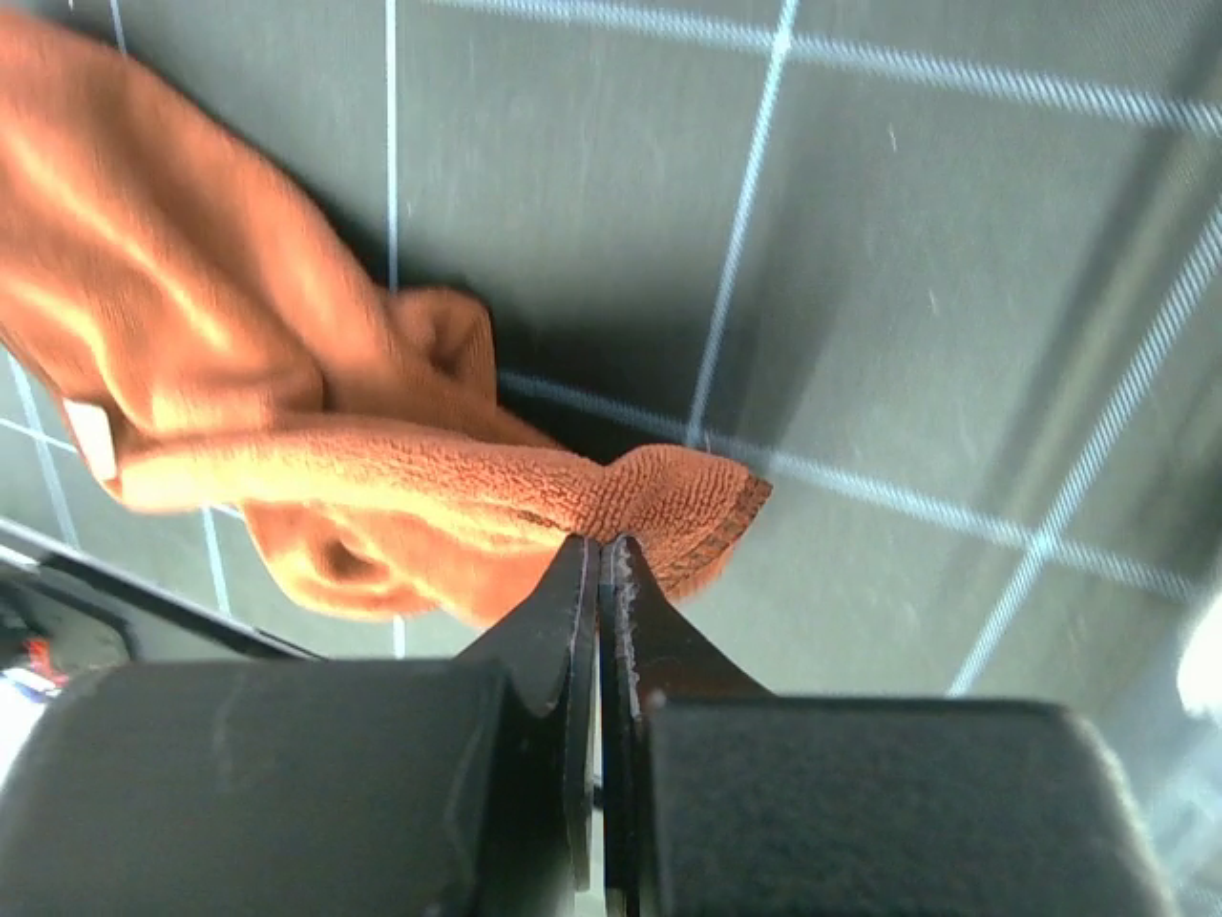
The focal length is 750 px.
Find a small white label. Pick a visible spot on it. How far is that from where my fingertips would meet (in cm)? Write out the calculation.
Where the fingertips would meet: pixel (599, 548), depth ~ 14.9 cm
Small white label: pixel (90, 425), depth ~ 26.1 cm
Forward = object depth - fingertip depth = 26.1 - 14.9 = 11.2 cm
Right of the fingertips ~ -18.2 cm
Down from the fingertips ~ -3.0 cm
Distance = sqrt(forward**2 + right**2 + down**2) = sqrt(11.2**2 + (-18.2)**2 + (-3.0)**2) = 21.6 cm
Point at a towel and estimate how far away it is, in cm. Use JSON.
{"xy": [226, 362], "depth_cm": 23.3}
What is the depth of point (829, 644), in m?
0.25
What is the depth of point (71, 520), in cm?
39.3
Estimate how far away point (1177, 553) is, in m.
0.20
